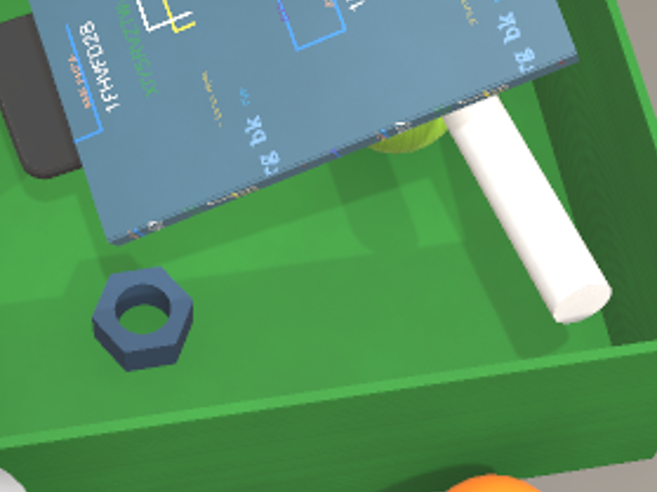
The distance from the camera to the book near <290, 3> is 64.9 cm.
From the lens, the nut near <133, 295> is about 72.0 cm away.
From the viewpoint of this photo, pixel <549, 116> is 78.4 cm away.
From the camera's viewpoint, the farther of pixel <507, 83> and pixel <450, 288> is pixel <450, 288>.
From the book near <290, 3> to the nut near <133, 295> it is 15.5 cm.
